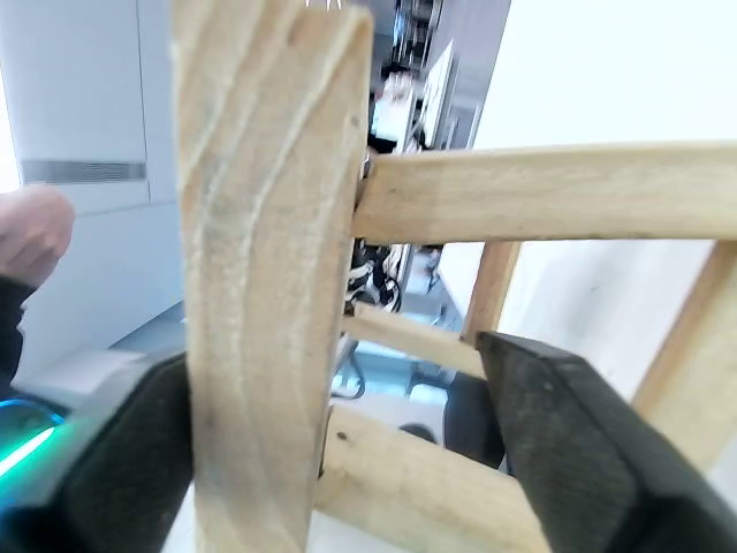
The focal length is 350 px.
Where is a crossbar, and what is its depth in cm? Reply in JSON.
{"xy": [553, 190], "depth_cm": 7.9}
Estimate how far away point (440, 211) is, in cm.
8.4
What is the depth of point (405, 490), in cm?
10.5
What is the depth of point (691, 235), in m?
0.08
